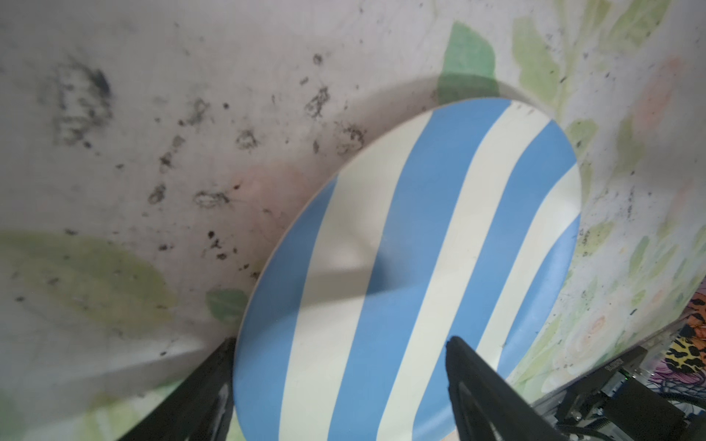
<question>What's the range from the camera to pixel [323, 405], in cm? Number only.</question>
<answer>11.8</answer>
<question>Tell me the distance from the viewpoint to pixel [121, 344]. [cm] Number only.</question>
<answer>7.9</answer>
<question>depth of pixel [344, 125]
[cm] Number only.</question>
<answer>8.5</answer>
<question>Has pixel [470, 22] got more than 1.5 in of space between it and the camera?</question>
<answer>yes</answer>
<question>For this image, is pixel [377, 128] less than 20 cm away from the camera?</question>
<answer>yes</answer>
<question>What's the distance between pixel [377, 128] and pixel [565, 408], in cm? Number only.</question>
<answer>44.0</answer>
